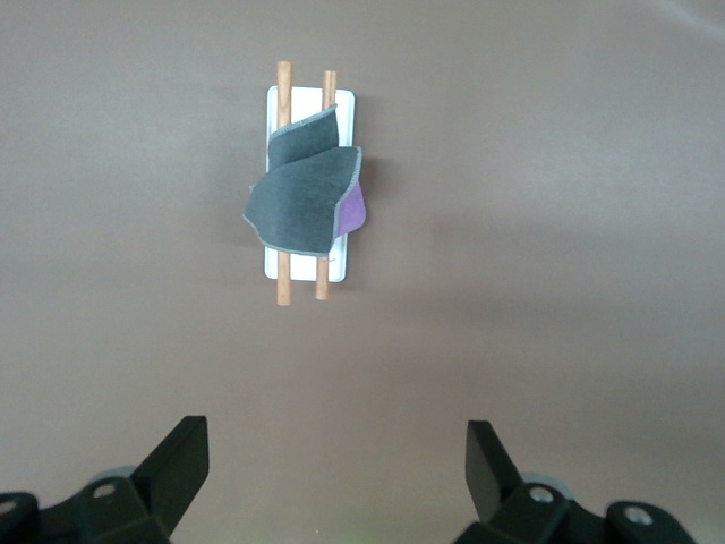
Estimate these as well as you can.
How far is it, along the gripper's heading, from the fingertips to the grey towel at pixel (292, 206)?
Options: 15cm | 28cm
28cm
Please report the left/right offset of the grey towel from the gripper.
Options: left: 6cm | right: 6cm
left: 6cm
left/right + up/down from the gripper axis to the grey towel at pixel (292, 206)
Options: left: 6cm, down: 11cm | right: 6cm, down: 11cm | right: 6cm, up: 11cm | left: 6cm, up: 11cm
left: 6cm, up: 11cm
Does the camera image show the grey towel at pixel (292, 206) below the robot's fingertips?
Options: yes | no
no
